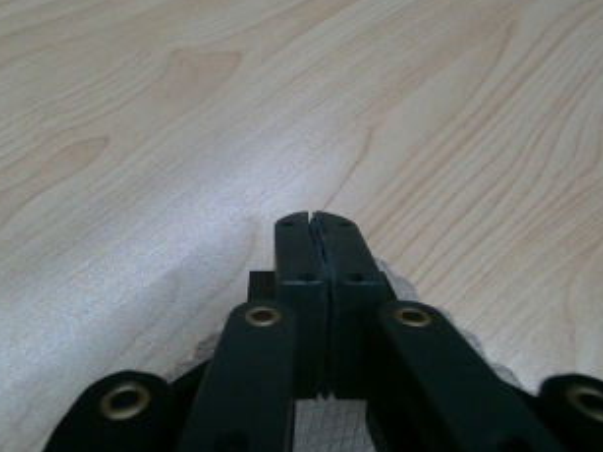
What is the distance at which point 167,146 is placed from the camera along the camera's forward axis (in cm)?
15.5

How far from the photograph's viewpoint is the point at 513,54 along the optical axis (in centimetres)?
21.7

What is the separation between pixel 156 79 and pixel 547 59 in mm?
190

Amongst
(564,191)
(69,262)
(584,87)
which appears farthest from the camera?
(584,87)

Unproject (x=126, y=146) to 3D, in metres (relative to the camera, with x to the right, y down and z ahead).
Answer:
(-0.064, -0.029, 0.152)

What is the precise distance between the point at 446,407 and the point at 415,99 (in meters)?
0.160

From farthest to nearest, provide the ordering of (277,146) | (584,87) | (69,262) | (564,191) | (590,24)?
(590,24), (584,87), (564,191), (277,146), (69,262)

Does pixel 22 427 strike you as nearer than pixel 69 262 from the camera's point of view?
Yes

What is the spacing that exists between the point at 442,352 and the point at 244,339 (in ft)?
0.100

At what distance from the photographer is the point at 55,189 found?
139mm

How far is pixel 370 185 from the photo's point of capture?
6.56 inches

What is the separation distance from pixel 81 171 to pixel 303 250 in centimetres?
9.6

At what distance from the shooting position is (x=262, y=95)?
0.571 ft

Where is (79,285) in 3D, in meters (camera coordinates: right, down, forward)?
(-0.070, 0.019, 0.128)

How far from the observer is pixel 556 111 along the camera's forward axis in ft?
0.675

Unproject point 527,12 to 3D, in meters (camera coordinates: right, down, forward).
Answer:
(0.119, -0.113, 0.233)

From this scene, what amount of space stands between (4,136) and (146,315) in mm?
84

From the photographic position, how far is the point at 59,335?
121 millimetres

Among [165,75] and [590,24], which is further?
[590,24]

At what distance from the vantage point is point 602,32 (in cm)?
23.9

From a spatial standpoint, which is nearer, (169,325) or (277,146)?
(169,325)

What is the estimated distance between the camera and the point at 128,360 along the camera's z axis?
123mm

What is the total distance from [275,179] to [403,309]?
0.092 m
